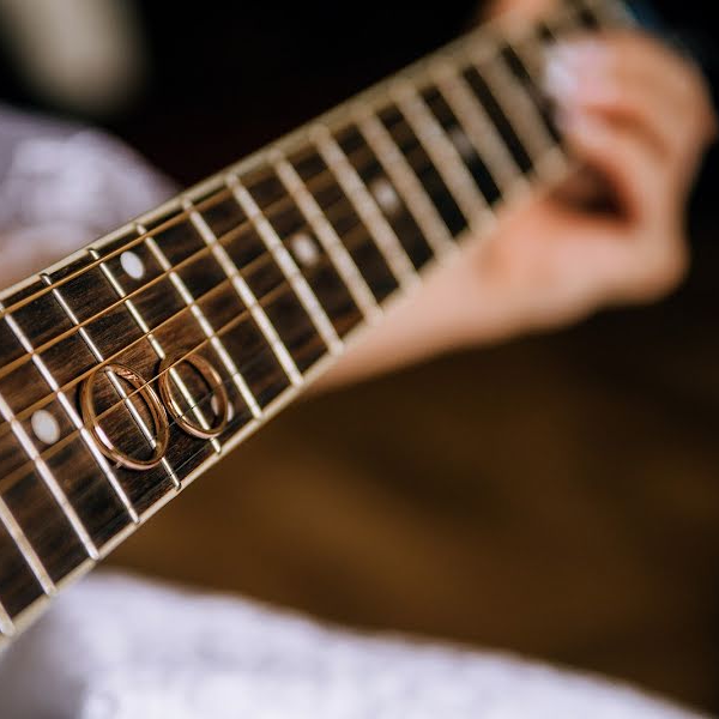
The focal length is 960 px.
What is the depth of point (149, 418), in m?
0.180
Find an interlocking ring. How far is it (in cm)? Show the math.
Position in the image: (153, 412)
Edges: (98, 367), (153, 465)
Span in the image = sqrt((153 - 98)^2 + (465 - 367)^2) = 112 px
True span ≈ 2.1 cm
Depth = focal length * true span / span in the image = 960 * 2.1 / 112 = 18.0 cm
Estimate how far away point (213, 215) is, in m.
0.207
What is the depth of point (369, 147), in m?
0.256
